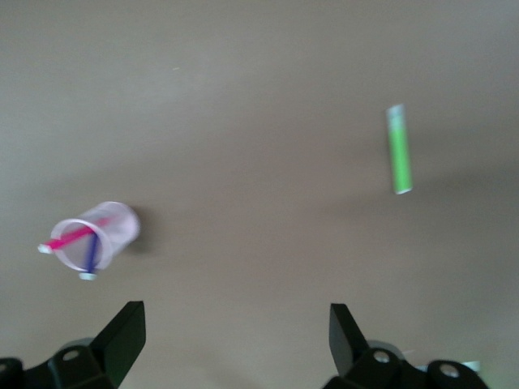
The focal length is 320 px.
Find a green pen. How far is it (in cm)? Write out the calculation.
Pixel: (399, 147)
Endpoints: (395, 105), (403, 193)
Span in pixels = sqrt((403 - 395)**2 + (193 - 105)**2) = 88 px
True span ~ 13.5 cm
Distance = focal length * true span / span in pixels = 320 * 13.5 / 88 = 49.1 cm
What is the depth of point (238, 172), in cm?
51.6
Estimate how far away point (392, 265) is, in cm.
53.6
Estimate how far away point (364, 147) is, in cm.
48.0
